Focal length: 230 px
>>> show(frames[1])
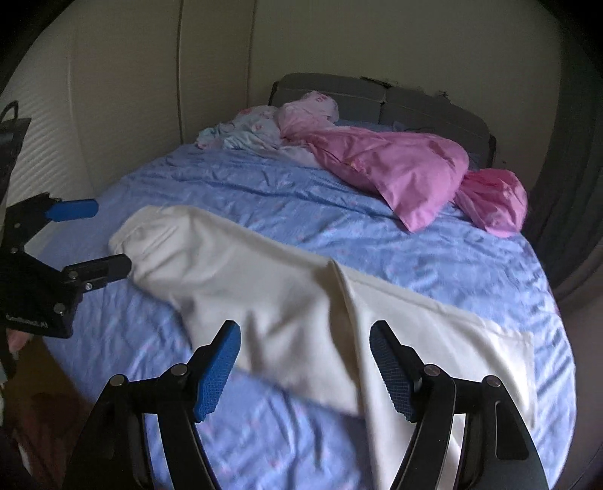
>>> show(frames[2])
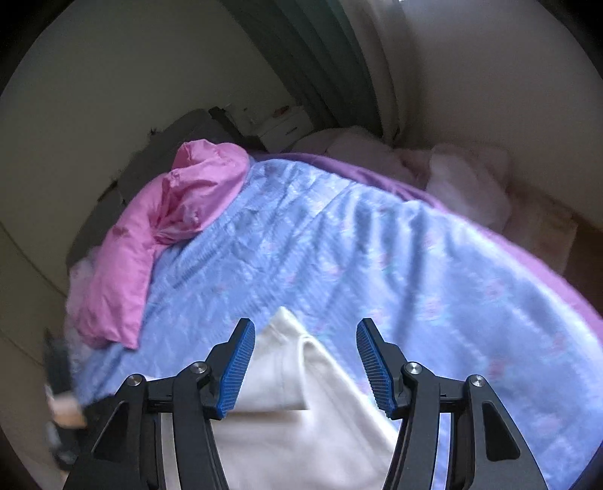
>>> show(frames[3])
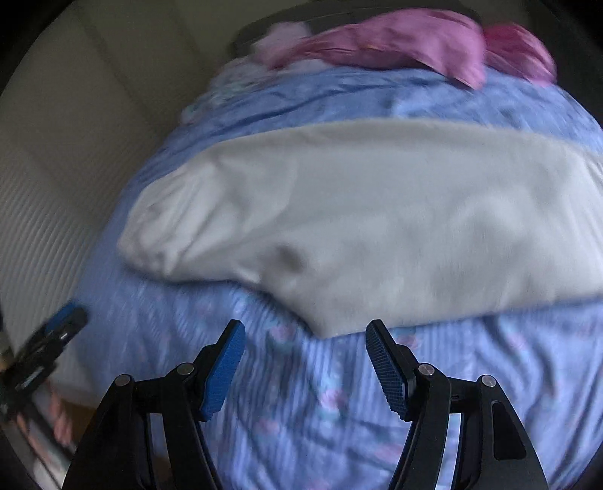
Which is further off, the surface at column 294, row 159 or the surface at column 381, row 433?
The surface at column 294, row 159.
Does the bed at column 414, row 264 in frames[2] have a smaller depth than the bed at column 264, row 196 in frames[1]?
Yes.
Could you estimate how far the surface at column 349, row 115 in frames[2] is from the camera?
129.7cm.
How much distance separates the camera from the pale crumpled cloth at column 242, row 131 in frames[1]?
93.9cm.
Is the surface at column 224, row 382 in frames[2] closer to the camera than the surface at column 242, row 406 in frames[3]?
Yes.
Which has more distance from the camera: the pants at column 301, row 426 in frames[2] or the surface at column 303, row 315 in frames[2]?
The surface at column 303, row 315 in frames[2].
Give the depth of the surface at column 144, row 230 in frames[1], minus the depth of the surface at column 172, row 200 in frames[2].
-11.2cm.
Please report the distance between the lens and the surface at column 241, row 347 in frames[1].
29.6cm.
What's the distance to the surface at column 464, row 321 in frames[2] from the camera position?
16.0cm.
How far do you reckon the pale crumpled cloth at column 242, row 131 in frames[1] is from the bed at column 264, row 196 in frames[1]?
57.9cm.
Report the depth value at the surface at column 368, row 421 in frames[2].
15.4cm.
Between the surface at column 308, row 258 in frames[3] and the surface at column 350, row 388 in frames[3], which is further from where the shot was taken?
The surface at column 308, row 258 in frames[3].
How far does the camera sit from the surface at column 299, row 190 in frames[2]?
42.7cm.
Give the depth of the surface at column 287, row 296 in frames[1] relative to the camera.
37.3cm.
